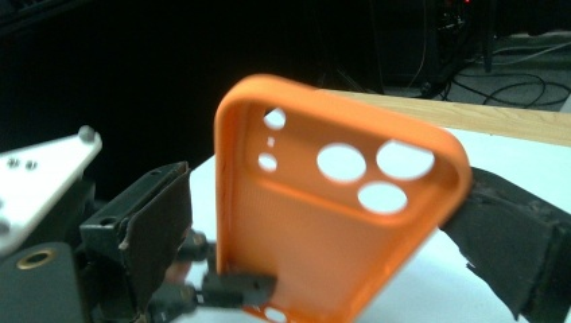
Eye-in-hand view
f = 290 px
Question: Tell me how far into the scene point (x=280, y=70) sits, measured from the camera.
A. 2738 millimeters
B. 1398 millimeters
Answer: B. 1398 millimeters

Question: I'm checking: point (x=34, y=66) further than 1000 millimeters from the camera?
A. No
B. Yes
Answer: A. No

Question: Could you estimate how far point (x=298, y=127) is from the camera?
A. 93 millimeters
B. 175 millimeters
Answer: A. 93 millimeters

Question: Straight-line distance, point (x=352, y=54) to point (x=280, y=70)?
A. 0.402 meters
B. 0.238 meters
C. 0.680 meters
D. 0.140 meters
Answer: A. 0.402 meters

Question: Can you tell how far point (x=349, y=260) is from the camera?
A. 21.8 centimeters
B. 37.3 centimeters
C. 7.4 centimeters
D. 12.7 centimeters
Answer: D. 12.7 centimeters

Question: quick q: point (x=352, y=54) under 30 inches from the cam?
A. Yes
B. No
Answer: B. No

